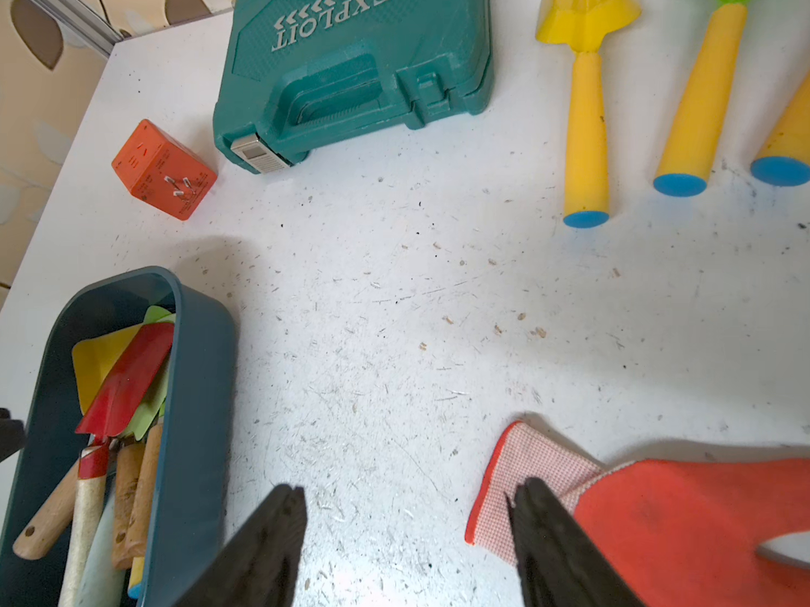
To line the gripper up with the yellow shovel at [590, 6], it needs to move 4.8 inches to the right.
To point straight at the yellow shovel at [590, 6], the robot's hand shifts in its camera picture up.
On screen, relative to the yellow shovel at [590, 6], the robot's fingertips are lower.
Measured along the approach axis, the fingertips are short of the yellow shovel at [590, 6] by 9.3 inches.
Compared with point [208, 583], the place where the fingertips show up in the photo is higher.
